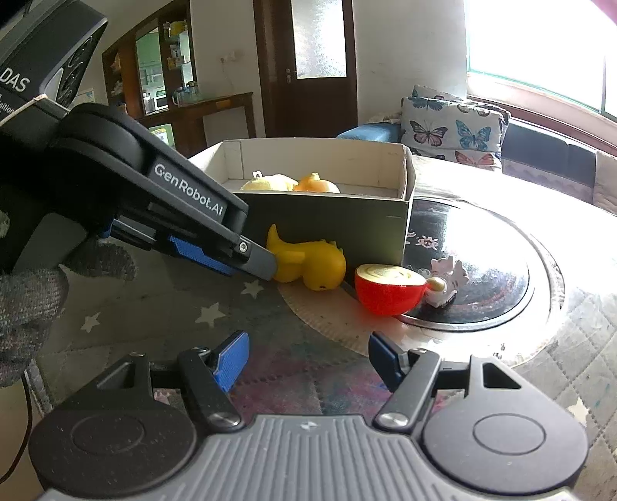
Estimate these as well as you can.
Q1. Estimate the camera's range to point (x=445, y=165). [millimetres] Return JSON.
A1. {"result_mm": 488}

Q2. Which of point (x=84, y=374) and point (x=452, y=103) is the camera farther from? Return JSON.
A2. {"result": "point (x=452, y=103)"}

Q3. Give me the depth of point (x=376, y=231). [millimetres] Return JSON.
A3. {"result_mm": 218}

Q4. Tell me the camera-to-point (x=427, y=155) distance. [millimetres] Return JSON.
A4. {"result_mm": 1363}

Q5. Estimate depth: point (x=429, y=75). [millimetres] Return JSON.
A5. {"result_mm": 1424}

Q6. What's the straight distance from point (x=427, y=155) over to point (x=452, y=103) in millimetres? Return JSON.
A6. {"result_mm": 362}

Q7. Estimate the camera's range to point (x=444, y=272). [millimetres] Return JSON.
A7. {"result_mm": 210}

